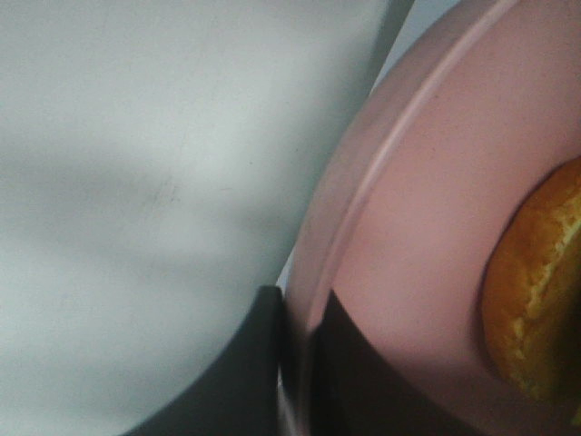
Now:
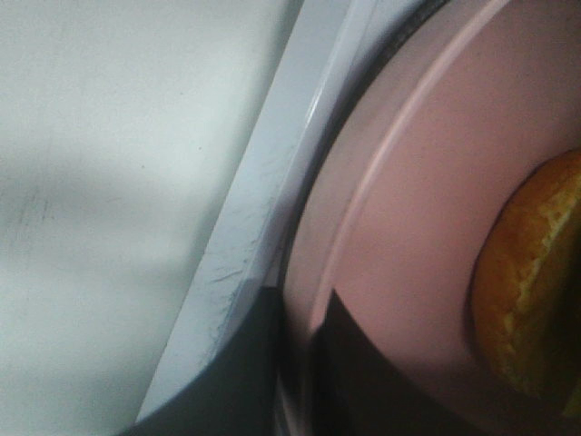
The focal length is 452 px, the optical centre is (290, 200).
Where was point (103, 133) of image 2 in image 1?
[224, 132]
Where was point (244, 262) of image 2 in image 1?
hidden
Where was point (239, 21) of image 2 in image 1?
[341, 42]
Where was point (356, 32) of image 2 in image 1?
hidden
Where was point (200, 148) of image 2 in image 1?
[298, 150]
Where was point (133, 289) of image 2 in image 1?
[232, 267]
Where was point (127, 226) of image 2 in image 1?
[233, 213]
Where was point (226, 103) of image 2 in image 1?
[323, 112]
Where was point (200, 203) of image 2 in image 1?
[293, 198]
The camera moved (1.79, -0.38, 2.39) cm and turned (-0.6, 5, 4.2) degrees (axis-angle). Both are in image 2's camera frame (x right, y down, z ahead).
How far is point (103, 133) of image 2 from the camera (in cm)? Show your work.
Same point in image 1: (224, 132)
Lens distortion: small
Without the rotation = (224, 132) rotated by (0.6, -5, -4.2) degrees = (178, 133)
Shift in x = 178 - 103 = 75 px
Pixels from centre = 178 - 290 = -112 px
Depth = (focal length × move right - pixels from centre × move ahead) / shift = (452 × 1.79 - (-112) × 2.39) / 75 = (809.08 - (-267.68)) / 75 = 1076.76 / 75 = 14.4 cm
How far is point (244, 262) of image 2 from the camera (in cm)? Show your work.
Same point in image 1: hidden, so can't triangulate
Depth by eye ≈ 13.1 cm
